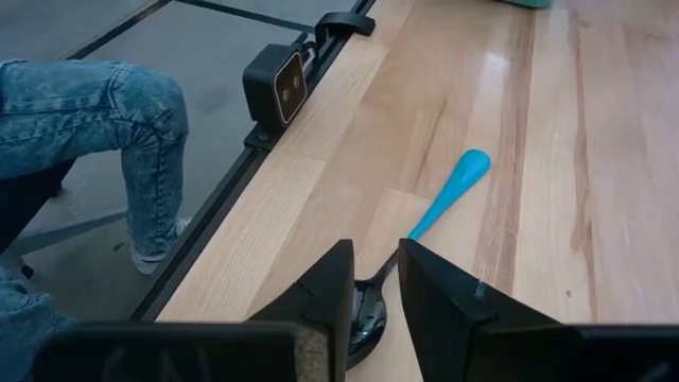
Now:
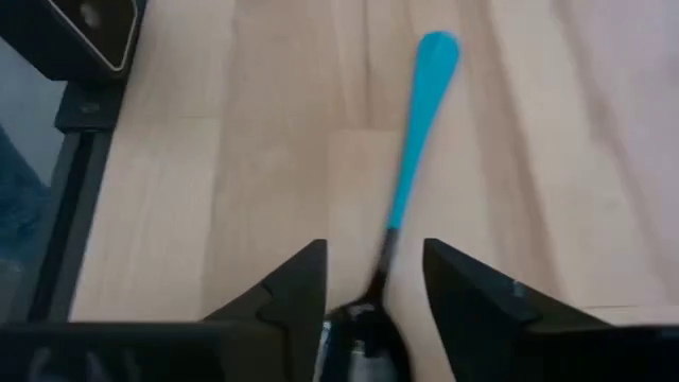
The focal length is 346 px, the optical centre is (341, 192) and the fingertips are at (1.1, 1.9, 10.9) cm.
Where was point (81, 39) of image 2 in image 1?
[277, 104]
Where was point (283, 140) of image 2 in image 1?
[357, 184]
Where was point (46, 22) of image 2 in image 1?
[267, 93]
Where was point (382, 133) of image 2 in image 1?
[419, 198]
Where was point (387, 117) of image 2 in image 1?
[426, 190]
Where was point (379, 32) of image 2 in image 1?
[439, 140]
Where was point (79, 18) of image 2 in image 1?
[281, 94]
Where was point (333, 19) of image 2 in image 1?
[413, 127]
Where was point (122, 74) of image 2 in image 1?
[286, 125]
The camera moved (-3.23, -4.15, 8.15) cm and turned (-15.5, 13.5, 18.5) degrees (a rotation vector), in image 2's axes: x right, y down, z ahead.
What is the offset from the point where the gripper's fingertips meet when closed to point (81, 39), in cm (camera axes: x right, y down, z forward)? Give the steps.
In image 1: (277, 104)
Lens distortion: too large to triangulate
Depth by eye ~ 12.4 cm
Right of the camera ~ -9.5 cm
Down from the camera ~ -5.5 cm
From the fingertips = (right, down, depth) - fingertips = (-9.5, -5.5, 12.4) - (1.1, 1.9, 10.9) = (-10.6, -7.4, 1.5) cm
Between the fingers? no
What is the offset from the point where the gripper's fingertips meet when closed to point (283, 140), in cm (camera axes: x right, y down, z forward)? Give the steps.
In image 1: (357, 184)
Lens distortion: small
Without the rotation = (357, 184) rotated by (15.5, -13.5, -18.5) degrees = (255, 96)
Shift in y = 96 - 140 = -44 px
Pixels from centre = 96 - 192 = -96 px
Depth = (focal length * move down - pixels from centre * move ahead) / shift = (346 * (-4.15) - (-96) * 8.15) / (-44) = (-1435.9 - (-782.4)) / (-44) = -653.5 / (-44) = 14.9 cm
Right of the camera = (x - centre x) * depth / focal length = (283 - 341) * 14.9 / 346 = -2.5 cm
Down from the camera = (y - centre y) * depth / focal length = (140 - 192) * 14.9 / 346 = -2.2 cm
From the fingertips = (right, down, depth) - fingertips = (-2.5, -2.2, 14.9) - (1.1, 1.9, 10.9) = (-3.6, -4.1, 4.0) cm
Between the fingers? no
